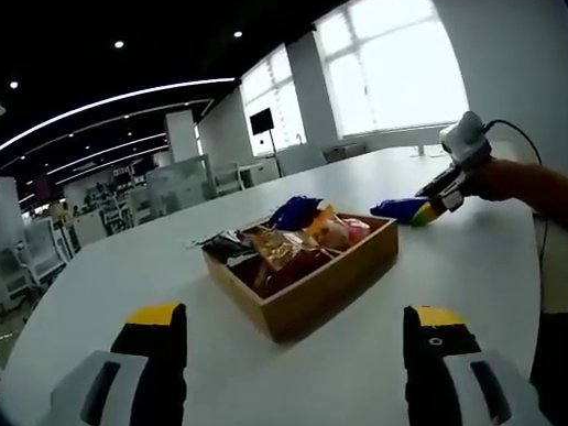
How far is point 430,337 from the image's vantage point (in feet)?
0.217

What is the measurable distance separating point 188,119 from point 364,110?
4.390 meters

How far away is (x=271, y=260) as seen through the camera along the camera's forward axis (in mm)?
216

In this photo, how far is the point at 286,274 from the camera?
0.214 metres

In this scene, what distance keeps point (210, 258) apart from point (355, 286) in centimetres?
18.7

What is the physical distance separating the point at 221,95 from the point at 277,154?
418.0cm

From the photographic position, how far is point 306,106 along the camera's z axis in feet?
10.205

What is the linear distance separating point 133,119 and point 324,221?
605.8cm

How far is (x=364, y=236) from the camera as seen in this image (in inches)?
10.38

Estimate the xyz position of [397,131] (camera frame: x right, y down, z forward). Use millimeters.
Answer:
(1256, -889, 2209)

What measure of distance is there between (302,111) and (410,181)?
2.946 m

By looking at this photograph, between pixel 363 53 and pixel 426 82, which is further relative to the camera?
pixel 363 53

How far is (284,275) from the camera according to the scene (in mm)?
214

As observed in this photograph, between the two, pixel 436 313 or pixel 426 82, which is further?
pixel 426 82

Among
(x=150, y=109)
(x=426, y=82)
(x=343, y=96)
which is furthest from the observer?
(x=150, y=109)

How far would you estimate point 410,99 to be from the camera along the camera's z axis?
1980mm

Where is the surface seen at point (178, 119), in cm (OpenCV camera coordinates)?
(-262.6, -227.5, 494.8)

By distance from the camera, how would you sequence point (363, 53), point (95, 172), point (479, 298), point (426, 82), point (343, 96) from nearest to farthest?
1. point (479, 298)
2. point (426, 82)
3. point (363, 53)
4. point (343, 96)
5. point (95, 172)

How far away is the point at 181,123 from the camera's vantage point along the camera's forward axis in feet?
16.390

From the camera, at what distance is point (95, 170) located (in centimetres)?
460.9

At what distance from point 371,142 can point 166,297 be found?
2.726 metres

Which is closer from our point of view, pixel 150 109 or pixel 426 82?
pixel 426 82

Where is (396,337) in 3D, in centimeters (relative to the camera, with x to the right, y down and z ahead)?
(9.3, 10.6, 15.7)
